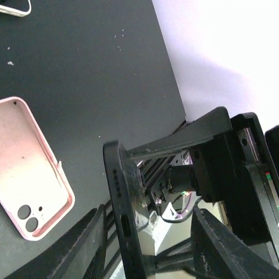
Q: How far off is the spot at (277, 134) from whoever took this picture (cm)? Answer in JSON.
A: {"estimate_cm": 12.3}
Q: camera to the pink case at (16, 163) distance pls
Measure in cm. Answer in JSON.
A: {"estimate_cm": 25.2}
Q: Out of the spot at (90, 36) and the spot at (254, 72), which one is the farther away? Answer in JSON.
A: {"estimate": "spot at (254, 72)"}
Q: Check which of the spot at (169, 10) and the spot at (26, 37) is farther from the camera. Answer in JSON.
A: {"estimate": "spot at (169, 10)"}
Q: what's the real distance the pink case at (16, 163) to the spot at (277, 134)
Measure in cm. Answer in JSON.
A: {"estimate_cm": 24.8}
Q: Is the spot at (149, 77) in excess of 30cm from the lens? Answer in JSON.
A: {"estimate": true}
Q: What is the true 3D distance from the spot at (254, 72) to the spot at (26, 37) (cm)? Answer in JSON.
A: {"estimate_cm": 59.8}
